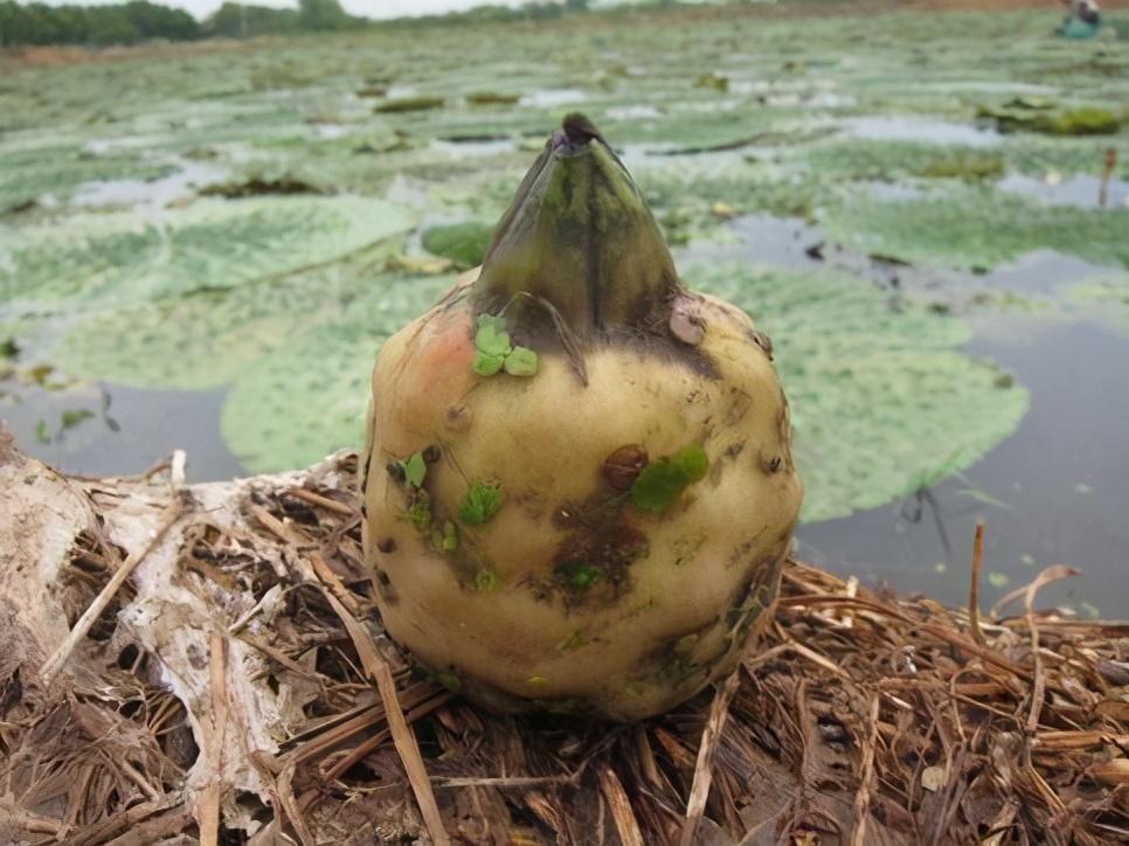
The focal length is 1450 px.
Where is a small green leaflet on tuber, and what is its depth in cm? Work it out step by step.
Position in the image: (669, 478)
Edges: (632, 504), (705, 451)
Size in the image = sqrt((705 - 632)^2 + (504 - 451)^2) = 90 px
Actual size: about 1.9 cm
Depth = focal length * actual size / size in the image = 1450 * 1.9 / 90 = 30.6 cm
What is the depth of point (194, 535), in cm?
40.5
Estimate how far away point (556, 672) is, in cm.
31.9
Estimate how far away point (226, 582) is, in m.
0.389
